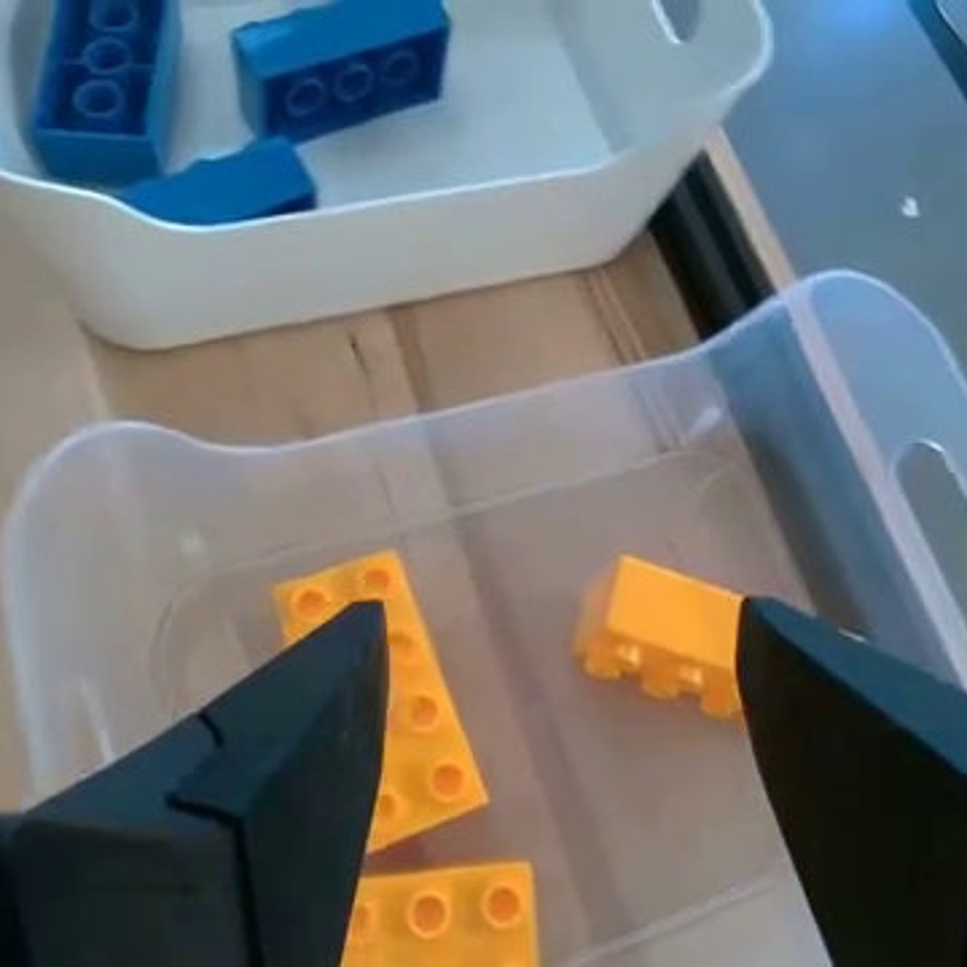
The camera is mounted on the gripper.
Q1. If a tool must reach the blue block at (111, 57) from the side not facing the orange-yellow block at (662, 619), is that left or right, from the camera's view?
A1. left

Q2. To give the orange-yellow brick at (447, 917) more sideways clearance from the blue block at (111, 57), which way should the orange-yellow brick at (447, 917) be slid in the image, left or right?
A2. right

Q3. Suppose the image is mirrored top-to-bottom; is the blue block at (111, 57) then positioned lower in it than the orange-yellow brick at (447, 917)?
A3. yes

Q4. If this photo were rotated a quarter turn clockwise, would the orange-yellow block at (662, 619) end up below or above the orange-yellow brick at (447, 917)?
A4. below

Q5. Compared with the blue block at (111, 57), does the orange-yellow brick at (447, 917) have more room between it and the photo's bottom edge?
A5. no

